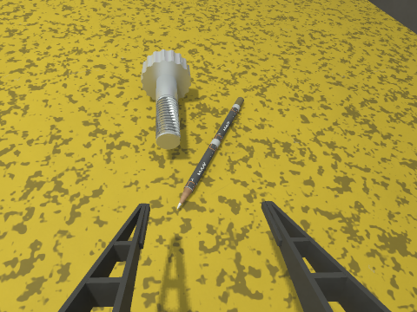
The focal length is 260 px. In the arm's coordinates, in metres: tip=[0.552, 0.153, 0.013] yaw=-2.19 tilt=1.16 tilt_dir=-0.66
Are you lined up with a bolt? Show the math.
Bolt: at (166, 80)
Where the gripper would land if it went straight down: (195, 241)
Error right in the picture ≈ -0.025 m
Error up in the picture ≈ 0.135 m
Picture right, in the arm's axes = (cos(yaw), sin(yaw)) = (cos(-2.19), sin(-2.19)) = (-0.580, -0.814)
Picture up, in the arm's axes = (-sin(yaw), cos(yaw)) = (0.814, -0.580)
Move = error right × picture right + error up × picture up = -0.025 × (-0.580, -0.814) + 0.135 × (0.814, -0.580) = (0.124, -0.058) m
Goal = tip + move = (0.552, 0.153) + (0.124, -0.058) = (0.676, 0.095) m
Length of the move = √(0.124² + (-0.058)²) = 0.137 m
Lined up (within 0.02 m)? 0.137 ≥ 0.02, so no
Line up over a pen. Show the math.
Pen: at (210, 152)
Where the gripper would land if it went straight down: (195, 241)
Error right in the picture ≈ 0.015 m
Error up in the picture ≈ 0.074 m
Picture right, in the arm's axes = (cos(yaw), sin(yaw)) = (cos(-2.19), sin(-2.19)) = (-0.580, -0.814)
Picture up, in the arm's axes = (-sin(yaw), cos(yaw)) = (0.814, -0.580)
Move = error right × picture right + error up × picture up = 0.015 × (-0.580, -0.814) + 0.074 × (0.814, -0.580) = (0.052, -0.055) m
Goal = tip + move = (0.552, 0.153) + (0.052, -0.055) = (0.604, 0.098) m
Length of the move = √(0.052² + (-0.055)²) = 0.076 m
Already lined up (within 0.02 m)? 0.076 ≥ 0.02, so no
